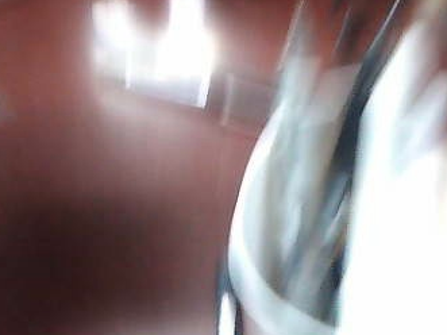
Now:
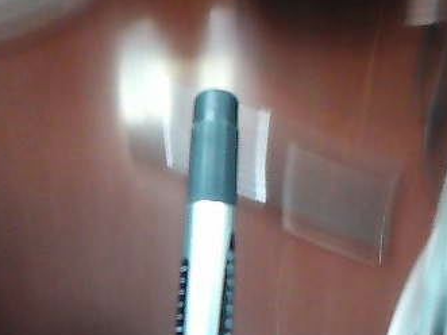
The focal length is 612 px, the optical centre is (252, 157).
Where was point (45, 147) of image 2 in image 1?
[28, 85]
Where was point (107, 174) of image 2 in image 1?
[81, 101]
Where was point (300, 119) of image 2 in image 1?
[237, 48]
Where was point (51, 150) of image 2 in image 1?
[34, 87]
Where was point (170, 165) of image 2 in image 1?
[132, 90]
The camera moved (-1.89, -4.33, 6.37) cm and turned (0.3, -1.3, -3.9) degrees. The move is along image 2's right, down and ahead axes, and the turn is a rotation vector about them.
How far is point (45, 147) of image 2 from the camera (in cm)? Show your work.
Same point in image 1: (28, 85)
Lens distortion: small
Corrected for the turn = (28, 85) rotated by (-0.3, 1.3, 3.9) degrees = (49, 74)
Shift in y = 74 - 147 = -73 px
Pixels from centre = 74 - 157 = -83 px
Depth = (focal length * move down - pixels from centre * move ahead) / shift = (612 * (-4.33) - (-83) * 6.37) / (-73) = (-2649.96 - (-528.71)) / (-73) = -2121.25 / (-73) = 29.1 cm
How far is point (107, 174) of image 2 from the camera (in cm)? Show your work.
Same point in image 1: (81, 101)
Lens distortion: small
Corrected for the turn = (81, 101) rotated by (-0.3, 1.3, 3.9) degrees = (100, 94)
Shift in y = 94 - 174 = -80 px
Pixels from centre = 94 - 157 = -63 px
Depth = (focal length * move down - pixels from centre * move ahead) / shift = (612 * (-4.33) - (-63) * 6.37) / (-80) = (-2649.96 - (-401.31)) / (-80) = -2248.65 / (-80) = 28.1 cm
